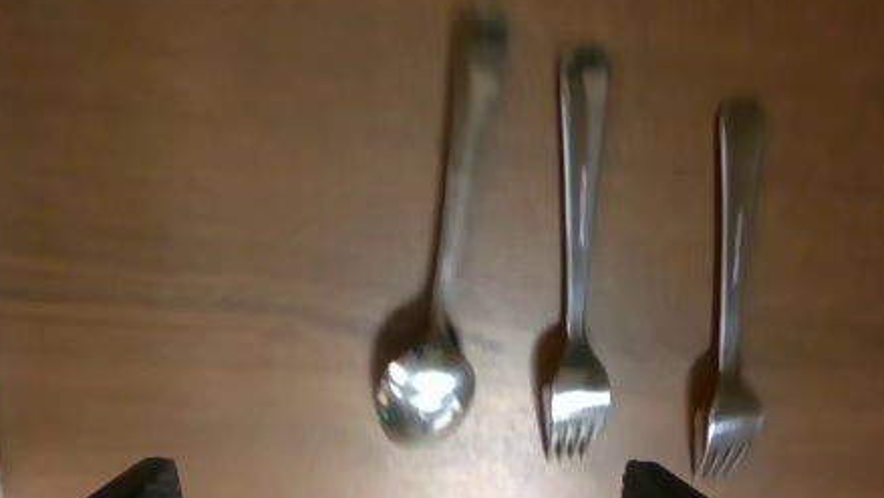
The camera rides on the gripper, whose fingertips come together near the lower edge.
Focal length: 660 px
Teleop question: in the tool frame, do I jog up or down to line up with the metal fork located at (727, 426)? down
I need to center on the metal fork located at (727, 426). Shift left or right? right
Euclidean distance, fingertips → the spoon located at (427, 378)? 18.6 centimetres
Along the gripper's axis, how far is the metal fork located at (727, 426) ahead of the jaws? 17.3 centimetres
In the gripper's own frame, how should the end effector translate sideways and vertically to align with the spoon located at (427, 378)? right: 1.4 centimetres, down: 9.4 centimetres
